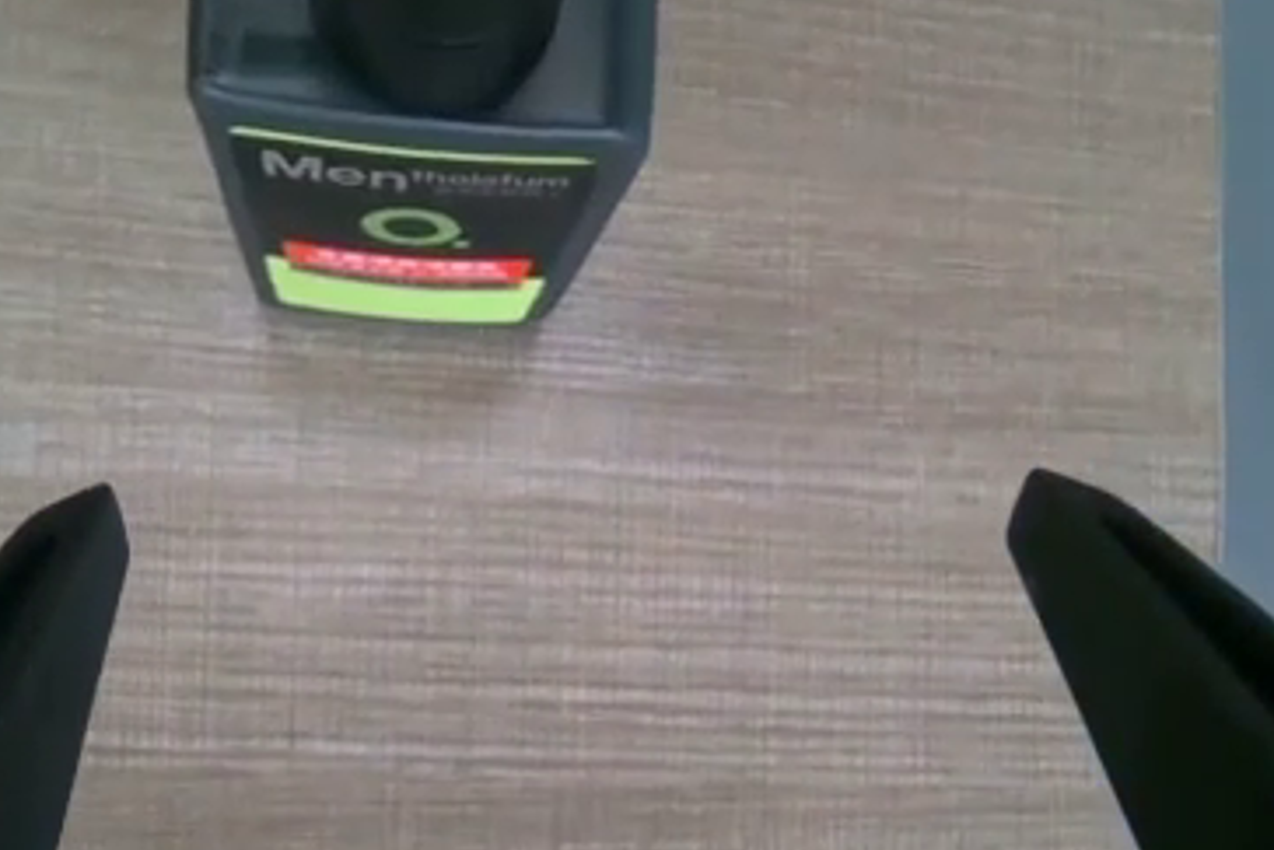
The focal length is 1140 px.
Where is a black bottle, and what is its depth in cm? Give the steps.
Position in the image: (425, 124)
Opposite edges: (204, 136), (649, 136)
Size in the image = 649 - 204 = 445 px
True size ≈ 6.0 cm
Distance = focal length * true size / size in the image = 1140 * 6.0 / 445 = 15.4 cm
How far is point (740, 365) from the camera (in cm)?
25.3
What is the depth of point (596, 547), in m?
0.247
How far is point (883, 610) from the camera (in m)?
0.252
